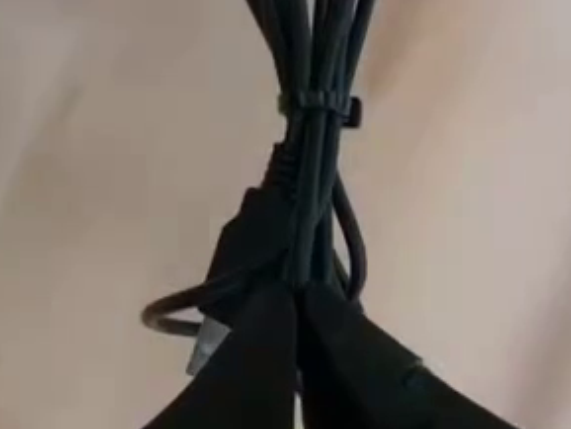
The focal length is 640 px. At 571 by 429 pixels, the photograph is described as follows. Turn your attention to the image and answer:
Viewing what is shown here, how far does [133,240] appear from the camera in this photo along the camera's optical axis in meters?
0.185

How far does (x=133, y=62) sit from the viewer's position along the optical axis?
176 millimetres

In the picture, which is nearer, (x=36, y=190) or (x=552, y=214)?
(x=36, y=190)

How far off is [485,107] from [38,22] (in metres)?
0.157

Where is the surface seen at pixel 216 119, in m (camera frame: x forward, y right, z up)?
(0.191, -0.021, 0.029)

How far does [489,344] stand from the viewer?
25.8 cm

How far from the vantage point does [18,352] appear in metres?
0.175

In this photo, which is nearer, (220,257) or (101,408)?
(220,257)

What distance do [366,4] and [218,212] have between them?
0.088m

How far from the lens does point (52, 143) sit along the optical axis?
170 mm

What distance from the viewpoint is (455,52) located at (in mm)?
227

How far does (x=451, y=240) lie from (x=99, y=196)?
0.426 feet

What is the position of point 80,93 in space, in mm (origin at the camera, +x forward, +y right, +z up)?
(171, -57, 33)

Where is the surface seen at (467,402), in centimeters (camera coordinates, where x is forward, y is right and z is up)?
(6.8, 1.9, -1.9)

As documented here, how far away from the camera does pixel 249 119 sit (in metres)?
0.196

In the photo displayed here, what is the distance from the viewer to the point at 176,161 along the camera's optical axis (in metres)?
0.187

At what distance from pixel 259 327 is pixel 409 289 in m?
0.157

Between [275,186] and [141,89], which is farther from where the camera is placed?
[141,89]

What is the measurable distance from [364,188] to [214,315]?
11.1cm

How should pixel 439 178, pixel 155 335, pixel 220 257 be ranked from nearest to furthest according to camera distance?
1. pixel 220 257
2. pixel 155 335
3. pixel 439 178

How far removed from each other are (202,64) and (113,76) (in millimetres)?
27

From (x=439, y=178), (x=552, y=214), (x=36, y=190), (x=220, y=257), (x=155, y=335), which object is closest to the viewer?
(x=220, y=257)

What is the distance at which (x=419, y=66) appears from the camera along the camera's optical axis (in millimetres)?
221
